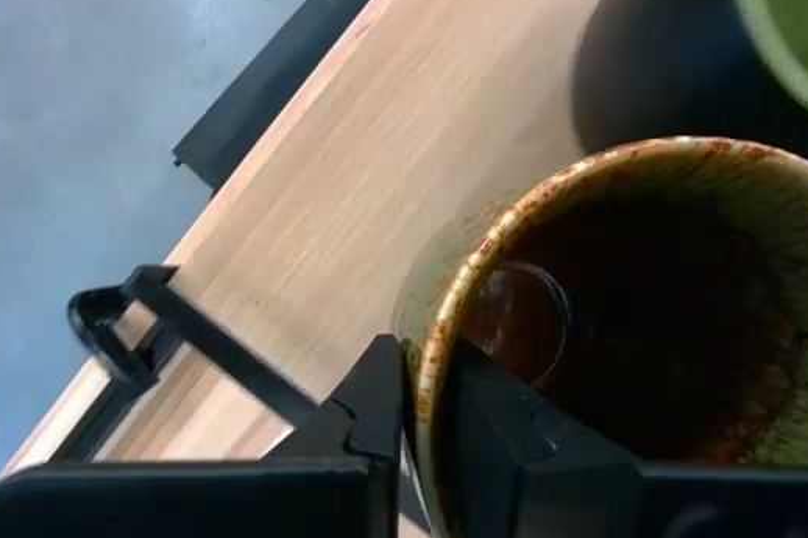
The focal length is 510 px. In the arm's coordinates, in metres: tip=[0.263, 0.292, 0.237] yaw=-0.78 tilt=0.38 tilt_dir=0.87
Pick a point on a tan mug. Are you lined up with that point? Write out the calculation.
Tan mug: pixel (698, 239)
Where the gripper would land: (430, 362)
Gap right in the picture ≈ 0.071 m
Gap up in the picture ≈ 0.028 m
Picture right, in the arm's axes = (cos(yaw), sin(yaw)) = (cos(-0.78), sin(-0.78)) = (0.711, -0.703)
Picture up, in the arm's axes = (-sin(yaw), cos(yaw)) = (0.703, 0.711)
Move = gap right × picture right + gap up × picture up = 0.071 × (0.711, -0.703) + 0.028 × (0.703, 0.711) = (0.070, -0.030) m
Target = tip + move = (0.263, 0.292) + (0.070, -0.030) = (0.333, 0.262) m
Distance to move = √(0.070² + (-0.030)²) = 0.076 m
Lined up (within 0.02 m)? 0.076 ≥ 0.02, so no
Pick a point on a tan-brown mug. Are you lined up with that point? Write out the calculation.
Tan-brown mug: pixel (797, 214)
Where the gripper would land: (430, 362)
Gap right in the picture ≈ 0.073 m
Gap up in the picture ≈ 0.030 m
Picture right, in the arm's axes = (cos(yaw), sin(yaw)) = (cos(-0.78), sin(-0.78)) = (0.711, -0.703)
Picture up, in the arm's axes = (-sin(yaw), cos(yaw)) = (0.703, 0.711)
Move = gap right × picture right + gap up × picture up = 0.073 × (0.711, -0.703) + 0.030 × (0.703, 0.711) = (0.073, -0.030) m
Target = tip + move = (0.263, 0.292) + (0.073, -0.030) = (0.336, 0.262) m
Distance to move = √(0.073² + (-0.030)²) = 0.079 m
Lined up (within 0.02 m)? 0.079 ≥ 0.02, so no
